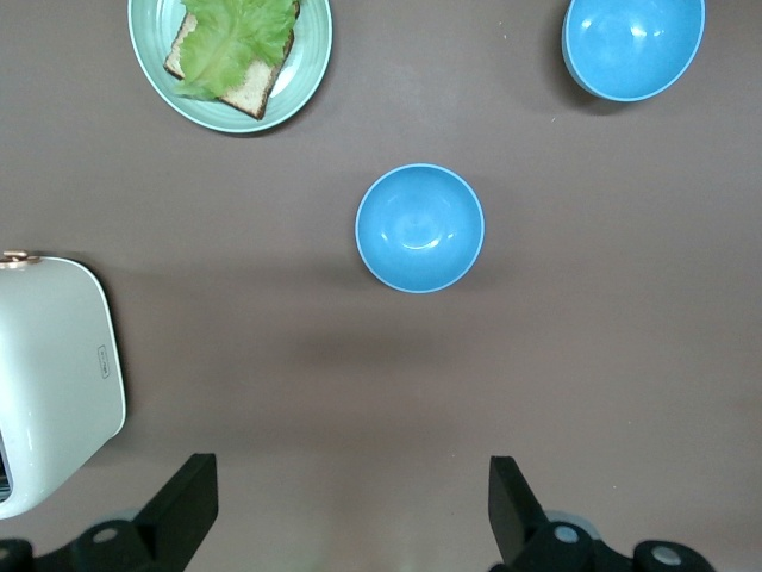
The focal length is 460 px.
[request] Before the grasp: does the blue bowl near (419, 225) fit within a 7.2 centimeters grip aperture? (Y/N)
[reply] N
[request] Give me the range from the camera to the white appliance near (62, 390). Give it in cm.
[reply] 44.9 centimeters
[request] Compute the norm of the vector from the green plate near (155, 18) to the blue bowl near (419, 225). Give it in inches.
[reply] 13.4 inches
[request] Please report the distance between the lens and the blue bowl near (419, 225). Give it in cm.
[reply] 51.3 centimeters
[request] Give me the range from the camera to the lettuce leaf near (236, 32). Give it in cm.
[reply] 44.6 centimeters
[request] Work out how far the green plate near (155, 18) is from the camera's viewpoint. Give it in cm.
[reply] 46.1 centimeters
